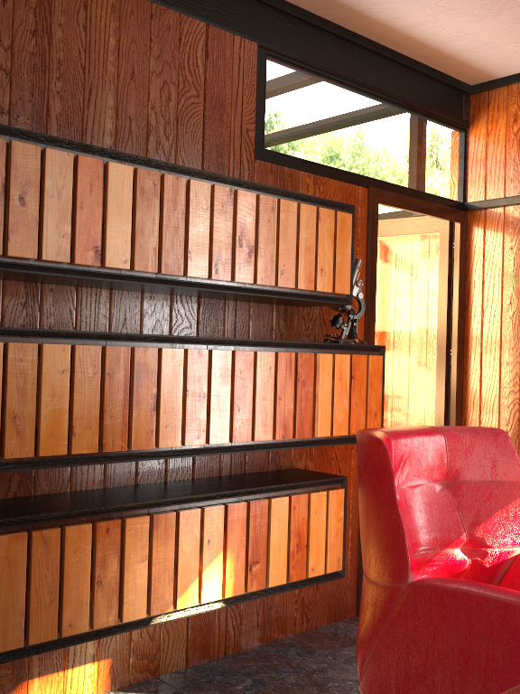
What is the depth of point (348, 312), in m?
3.169
